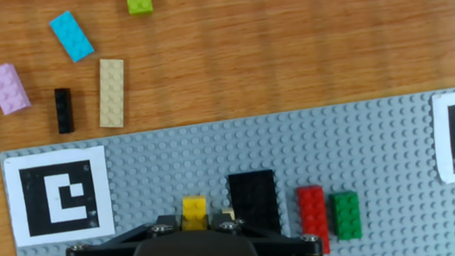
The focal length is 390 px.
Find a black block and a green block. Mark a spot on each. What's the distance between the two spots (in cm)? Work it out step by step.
Black block: pixel (62, 93), depth ≈ 27.1 cm
Green block: pixel (344, 200), depth ≈ 27.5 cm
Gap across the image ≈ 21.1 cm
Depth gap = 27.5 - 27.1 = 0.4 cm
Straight-line distance = sqrt(gap across the image^2 + depth gap^2) = sqrt(21.1^2 + 0.4^2) = 21.1 cm
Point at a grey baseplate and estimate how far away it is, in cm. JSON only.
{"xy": [355, 146], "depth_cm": 28.4}
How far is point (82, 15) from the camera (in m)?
0.28
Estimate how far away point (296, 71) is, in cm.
28.1
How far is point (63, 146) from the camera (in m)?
0.28
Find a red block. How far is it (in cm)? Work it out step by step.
Location: (309, 193)
Edge pixels: (302, 222), (326, 218)
Apparent span = sqrt((326 - 302)^2 + (222 - 218)^2) = 24 px
Actual span ≈ 1.7 cm
Depth = focal length * actual span / apparent span = 390 * 1.7 / 24 = 27.6 cm
